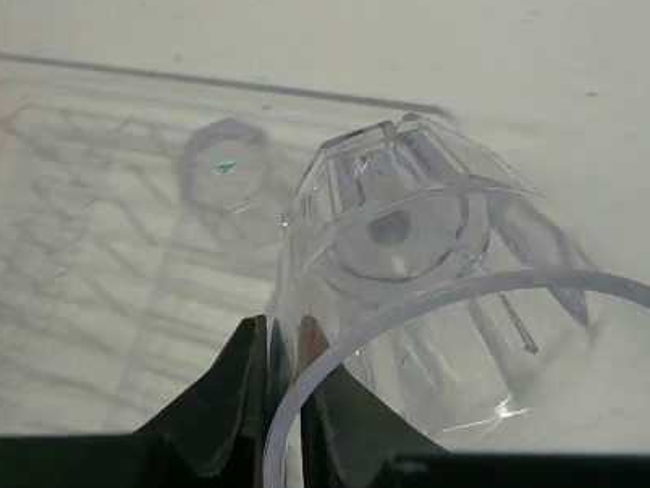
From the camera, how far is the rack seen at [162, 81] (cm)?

It's 57.6cm away.

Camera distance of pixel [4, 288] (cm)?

Approximately 54.5cm.

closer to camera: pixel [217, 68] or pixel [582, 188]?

Pixel [582, 188] sits closer.

